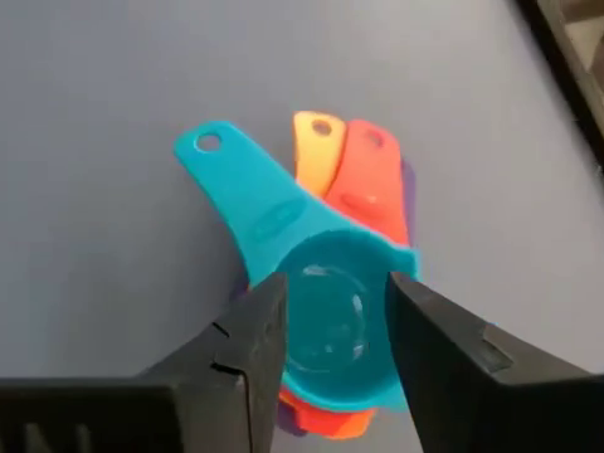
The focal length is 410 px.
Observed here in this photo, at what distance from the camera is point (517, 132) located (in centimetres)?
31.4

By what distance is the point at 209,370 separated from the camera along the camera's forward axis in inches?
2.36

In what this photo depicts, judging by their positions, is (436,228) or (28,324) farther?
(436,228)

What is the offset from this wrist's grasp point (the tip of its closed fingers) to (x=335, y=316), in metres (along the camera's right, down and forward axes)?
(0.001, 0.016, 0.049)

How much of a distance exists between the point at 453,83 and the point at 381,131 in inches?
5.34

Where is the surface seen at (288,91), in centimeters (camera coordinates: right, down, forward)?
(-0.8, -7.9, 24.2)

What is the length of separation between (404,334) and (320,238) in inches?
2.55

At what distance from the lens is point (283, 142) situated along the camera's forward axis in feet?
0.76

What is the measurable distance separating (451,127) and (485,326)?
239 millimetres

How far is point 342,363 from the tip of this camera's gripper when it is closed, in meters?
0.06

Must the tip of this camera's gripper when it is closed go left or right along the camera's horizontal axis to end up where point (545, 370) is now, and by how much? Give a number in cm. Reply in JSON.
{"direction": "right", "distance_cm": 2.4}

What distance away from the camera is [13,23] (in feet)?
0.63

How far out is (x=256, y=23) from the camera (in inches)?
9.61

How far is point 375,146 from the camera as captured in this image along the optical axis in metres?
0.19

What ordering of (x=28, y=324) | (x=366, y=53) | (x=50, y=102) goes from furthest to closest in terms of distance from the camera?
1. (x=366, y=53)
2. (x=50, y=102)
3. (x=28, y=324)

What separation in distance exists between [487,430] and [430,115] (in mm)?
253

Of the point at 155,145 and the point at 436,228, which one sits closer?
the point at 155,145

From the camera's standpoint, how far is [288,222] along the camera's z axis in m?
0.15

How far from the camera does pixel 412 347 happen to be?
0.289 feet

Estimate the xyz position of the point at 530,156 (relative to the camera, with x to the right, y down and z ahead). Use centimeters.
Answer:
(17.5, -5.4, 31.4)

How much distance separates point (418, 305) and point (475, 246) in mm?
206

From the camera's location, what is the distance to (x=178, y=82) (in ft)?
0.71

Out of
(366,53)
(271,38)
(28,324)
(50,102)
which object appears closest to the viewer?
(28,324)

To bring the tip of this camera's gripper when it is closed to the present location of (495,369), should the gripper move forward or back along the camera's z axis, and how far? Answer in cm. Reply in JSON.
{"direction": "back", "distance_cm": 4.8}

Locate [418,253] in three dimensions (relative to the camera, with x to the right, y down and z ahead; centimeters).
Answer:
(7.1, 1.6, 25.1)

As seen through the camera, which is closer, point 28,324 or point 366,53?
point 28,324

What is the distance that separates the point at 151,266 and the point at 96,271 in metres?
0.02
